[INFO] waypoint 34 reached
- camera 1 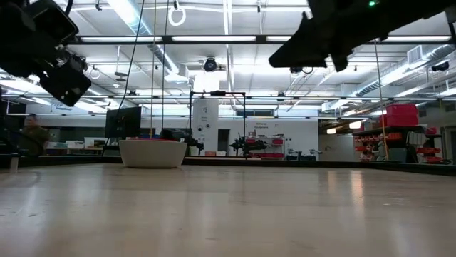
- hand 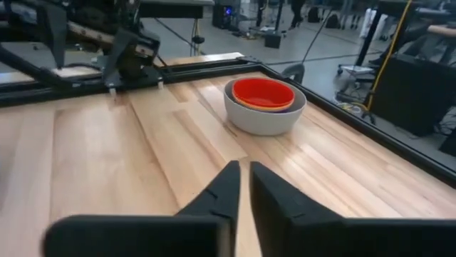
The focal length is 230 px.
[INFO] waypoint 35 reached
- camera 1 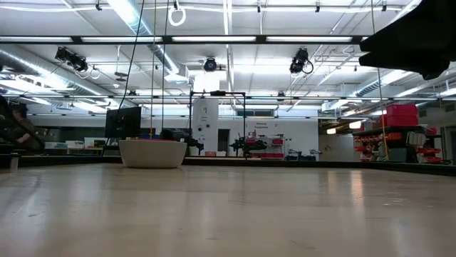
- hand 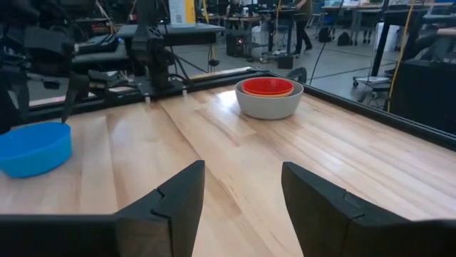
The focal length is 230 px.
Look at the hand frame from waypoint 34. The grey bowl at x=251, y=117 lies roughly 11.7 inches from the fingertips.
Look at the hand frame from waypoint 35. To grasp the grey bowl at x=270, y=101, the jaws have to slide right.
